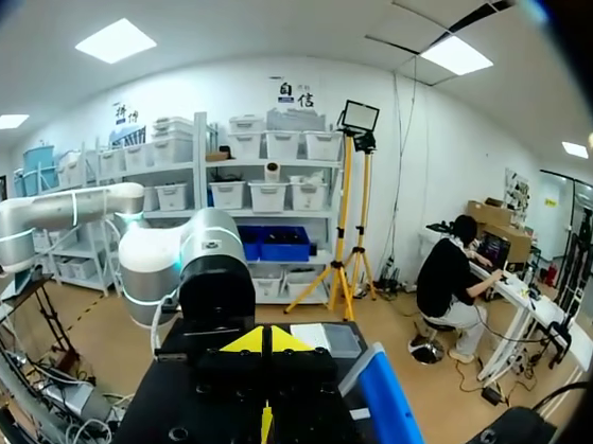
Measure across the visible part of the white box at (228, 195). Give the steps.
Physical span ≈ 25.8 cm
Opposite edges: (212, 195), (243, 195)
Apparent span = 243 - 212 = 31 px
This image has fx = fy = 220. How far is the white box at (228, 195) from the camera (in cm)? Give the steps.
Distance from the camera = focal length × physical span / apparent span = 220 × 25.8 / 31 = 183.1 cm
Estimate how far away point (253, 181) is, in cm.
173.5
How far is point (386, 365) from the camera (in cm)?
27.8
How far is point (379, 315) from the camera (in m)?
1.986
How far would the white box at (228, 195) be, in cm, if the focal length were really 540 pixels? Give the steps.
Distance from the camera = focal length × physical span / apparent span = 540 × 25.8 / 31 = 449.4 cm
